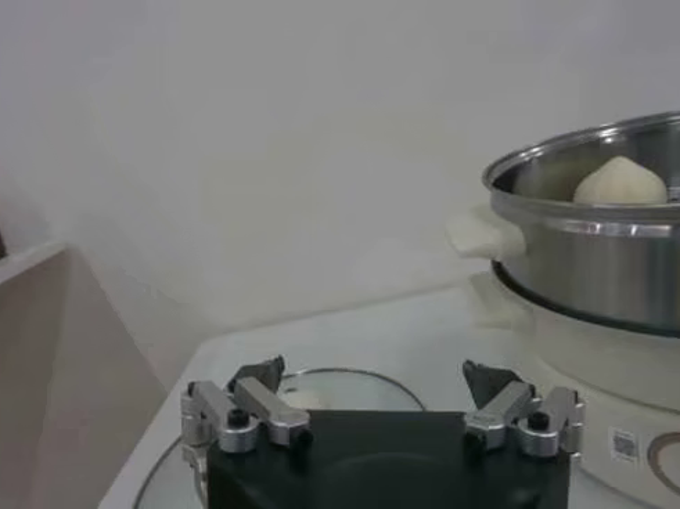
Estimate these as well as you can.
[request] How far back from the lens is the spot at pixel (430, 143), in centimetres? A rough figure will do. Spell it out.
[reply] Sixty-two centimetres
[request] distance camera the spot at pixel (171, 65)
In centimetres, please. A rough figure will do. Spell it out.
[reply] Sixty-one centimetres
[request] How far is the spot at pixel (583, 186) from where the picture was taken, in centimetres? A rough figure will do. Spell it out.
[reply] Forty-two centimetres
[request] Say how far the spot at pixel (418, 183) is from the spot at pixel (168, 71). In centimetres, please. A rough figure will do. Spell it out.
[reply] Thirty-seven centimetres
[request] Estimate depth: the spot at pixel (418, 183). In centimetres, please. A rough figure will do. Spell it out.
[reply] Sixty-four centimetres
